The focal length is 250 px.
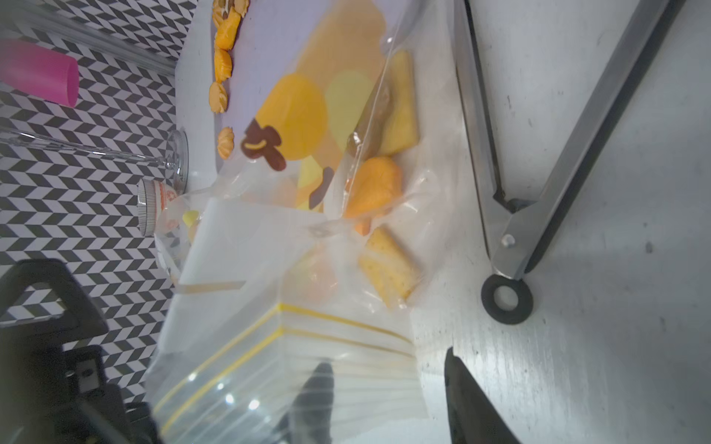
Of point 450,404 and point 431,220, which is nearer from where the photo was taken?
point 450,404

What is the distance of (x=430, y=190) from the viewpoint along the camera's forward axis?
0.145 meters

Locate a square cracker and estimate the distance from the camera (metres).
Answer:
[389,265], 0.157 metres

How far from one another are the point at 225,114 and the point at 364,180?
1.028 ft

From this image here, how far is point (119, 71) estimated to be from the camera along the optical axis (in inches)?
24.47

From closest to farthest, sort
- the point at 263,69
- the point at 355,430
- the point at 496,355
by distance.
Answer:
the point at 355,430 < the point at 496,355 < the point at 263,69

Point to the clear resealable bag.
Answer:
[288,346]

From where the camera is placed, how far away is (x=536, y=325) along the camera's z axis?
0.367 feet

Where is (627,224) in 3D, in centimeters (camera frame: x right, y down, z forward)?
(9.7, -0.2, 9.3)

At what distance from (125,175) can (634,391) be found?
0.925 metres

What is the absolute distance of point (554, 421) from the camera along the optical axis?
10.8 cm

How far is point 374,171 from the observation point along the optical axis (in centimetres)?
16.0

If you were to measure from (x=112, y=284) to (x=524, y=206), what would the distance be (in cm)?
88.1

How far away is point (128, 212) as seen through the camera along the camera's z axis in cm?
64.6

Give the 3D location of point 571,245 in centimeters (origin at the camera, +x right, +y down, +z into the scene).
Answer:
(8.4, 0.6, 10.3)

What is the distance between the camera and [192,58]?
0.515 meters

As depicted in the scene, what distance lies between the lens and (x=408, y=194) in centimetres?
15.4

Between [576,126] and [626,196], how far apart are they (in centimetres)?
3.1

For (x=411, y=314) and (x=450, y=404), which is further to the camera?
(x=411, y=314)
